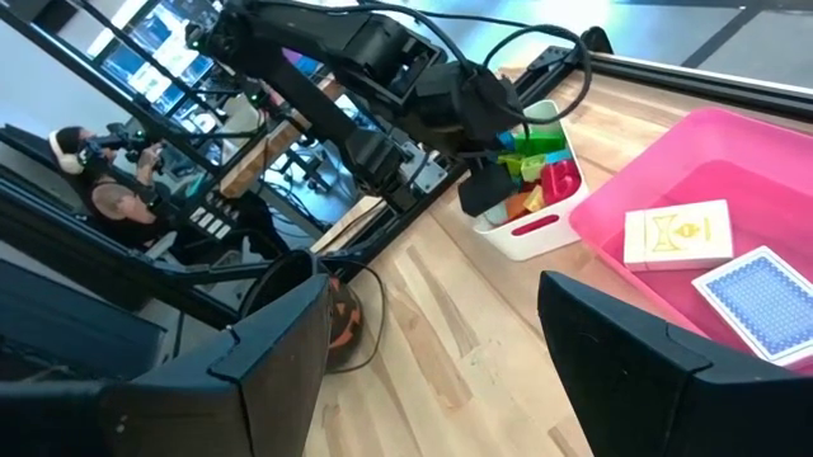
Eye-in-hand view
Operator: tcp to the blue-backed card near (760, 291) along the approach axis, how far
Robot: 0.206 m or so.
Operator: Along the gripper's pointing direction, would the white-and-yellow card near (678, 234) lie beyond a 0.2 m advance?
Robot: Yep
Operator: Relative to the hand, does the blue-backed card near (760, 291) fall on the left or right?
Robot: I'm going with right.
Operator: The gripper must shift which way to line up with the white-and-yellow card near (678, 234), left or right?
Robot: Right.
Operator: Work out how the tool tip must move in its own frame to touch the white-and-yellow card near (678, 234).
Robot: It's 0.263 m to the right, 0.097 m down and 0.286 m forward in the gripper's frame.
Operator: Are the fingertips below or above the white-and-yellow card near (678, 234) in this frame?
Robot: The fingertips appear below the white-and-yellow card near (678, 234) in the frame.
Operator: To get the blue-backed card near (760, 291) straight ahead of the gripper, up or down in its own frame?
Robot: In the gripper frame, pointing straight at the blue-backed card near (760, 291) requires the gripper to move down.
